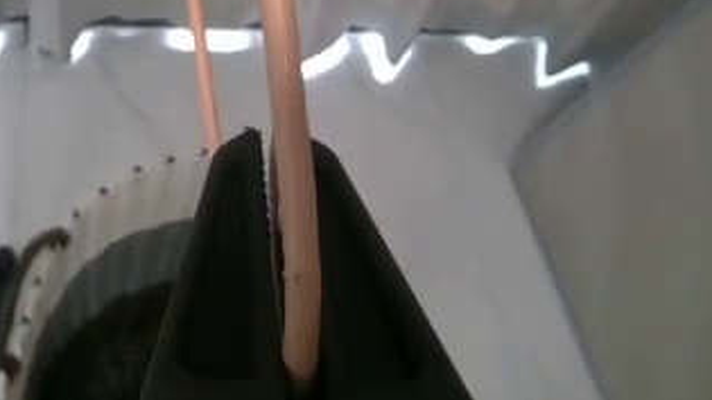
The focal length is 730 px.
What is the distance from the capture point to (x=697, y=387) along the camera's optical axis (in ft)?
3.80

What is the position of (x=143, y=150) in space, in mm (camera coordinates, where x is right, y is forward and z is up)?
(-379, 1256, 88)

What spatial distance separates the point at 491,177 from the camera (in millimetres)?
1458

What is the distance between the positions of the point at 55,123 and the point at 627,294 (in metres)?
0.99

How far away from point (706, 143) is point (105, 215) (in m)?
0.87

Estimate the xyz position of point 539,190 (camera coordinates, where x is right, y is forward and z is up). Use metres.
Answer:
(0.324, 1.430, 0.018)

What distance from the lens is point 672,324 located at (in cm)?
119.2

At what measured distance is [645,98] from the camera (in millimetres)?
1243

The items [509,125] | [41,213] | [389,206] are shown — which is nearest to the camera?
[41,213]

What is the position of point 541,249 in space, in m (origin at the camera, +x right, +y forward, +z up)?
(0.323, 1.413, -0.089)

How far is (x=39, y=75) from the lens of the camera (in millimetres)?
1253

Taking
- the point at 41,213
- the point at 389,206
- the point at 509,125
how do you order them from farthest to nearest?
the point at 509,125
the point at 389,206
the point at 41,213

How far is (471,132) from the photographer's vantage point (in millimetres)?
1497

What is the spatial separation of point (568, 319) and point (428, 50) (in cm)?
59.2

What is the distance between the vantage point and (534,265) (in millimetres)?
1390

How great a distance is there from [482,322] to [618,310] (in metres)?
0.21

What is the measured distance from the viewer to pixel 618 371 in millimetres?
1270

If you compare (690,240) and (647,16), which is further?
(647,16)

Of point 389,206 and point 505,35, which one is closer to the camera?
point 389,206

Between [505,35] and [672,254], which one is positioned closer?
[672,254]

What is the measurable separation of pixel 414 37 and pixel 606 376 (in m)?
0.68

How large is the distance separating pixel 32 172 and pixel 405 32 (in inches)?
29.60

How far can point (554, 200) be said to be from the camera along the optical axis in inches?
54.86
